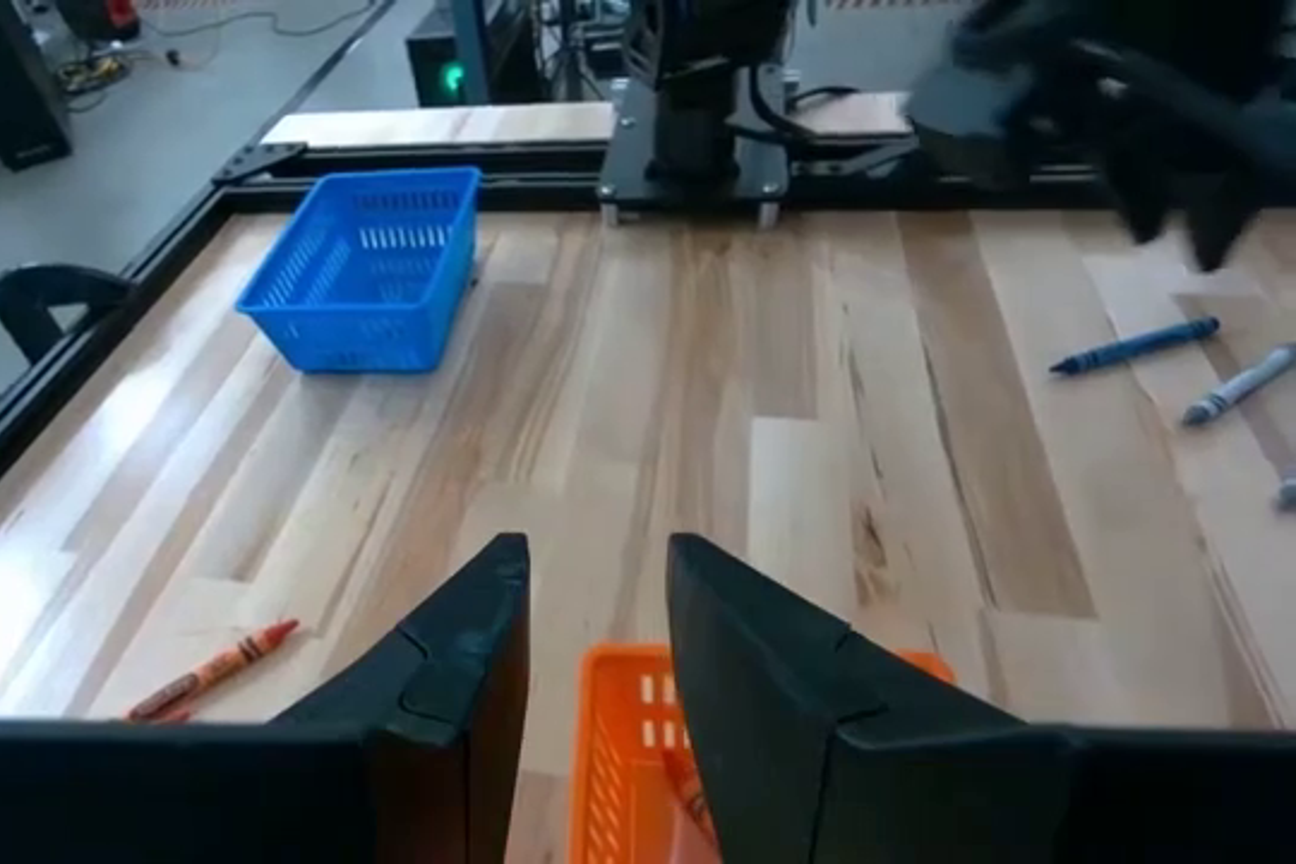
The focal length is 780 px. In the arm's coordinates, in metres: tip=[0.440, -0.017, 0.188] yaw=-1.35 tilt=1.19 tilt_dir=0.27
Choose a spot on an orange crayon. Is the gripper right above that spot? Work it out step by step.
Orange crayon: at (190, 685)
Where the gripper would land: below the picture
Offset right in the picture ≈ -0.179 m
Offset up in the picture ≈ 0.101 m
Picture right, in the arm's axes = (cos(yaw), sin(yaw)) = (cos(-1.35), sin(-1.35)) = (0.219, -0.976)
Picture up, in the arm's axes = (-sin(yaw), cos(yaw)) = (0.976, 0.219)
Move = offset right * picture right + offset up * picture up = -0.179 * (0.219, -0.976) + 0.101 * (0.976, 0.219) = (0.059, 0.197) m
Goal = tip + move = (0.440, -0.017) + (0.059, 0.197) = (0.499, 0.180) m
Length of the move = sqrt(0.059^2 + 0.197^2) = 0.206 m
Lined up (within 0.02 m)? 0.206 >= 0.02, so no
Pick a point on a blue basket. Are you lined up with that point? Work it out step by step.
Blue basket: at (346, 320)
Where the gripper would land: below the picture
Offset right in the picture ≈ -0.131 m
Offset up in the picture ≈ 0.285 m
Picture right, in the arm's axes = (cos(yaw), sin(yaw)) = (cos(-1.35), sin(-1.35)) = (0.219, -0.976)
Picture up, in the arm's axes = (-sin(yaw), cos(yaw)) = (0.976, 0.219)
Move = offset right * picture right + offset up * picture up = -0.131 * (0.219, -0.976) + 0.285 * (0.976, 0.219) = (0.249, 0.190) m
Goal = tip + move = (0.440, -0.017) + (0.249, 0.190) = (0.689, 0.173) m
Length of the move = sqrt(0.249^2 + 0.190^2) = 0.313 m
Lined up (within 0.02 m)? 0.313 >= 0.02, so no
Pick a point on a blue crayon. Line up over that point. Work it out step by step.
Blue crayon: at (1119, 351)
Where the gripper would land: below the picture
Offset right in the picture ≈ 0.263 m
Offset up in the picture ≈ 0.250 m
Picture right, in the arm's axes = (cos(yaw), sin(yaw)) = (cos(-1.35), sin(-1.35)) = (0.219, -0.976)
Picture up, in the arm's axes = (-sin(yaw), cos(yaw)) = (0.976, 0.219)
Move = offset right * picture right + offset up * picture up = 0.263 * (0.219, -0.976) + 0.250 * (0.976, 0.219) = (0.302, -0.202) m
Goal = tip + move = (0.440, -0.017) + (0.302, -0.202) = (0.742, -0.219) m
Length of the move = sqrt(0.302^2 + (-0.202)^2) = 0.363 m
Lined up to begin with (within 0.02 m)? 0.363 >= 0.02, so no
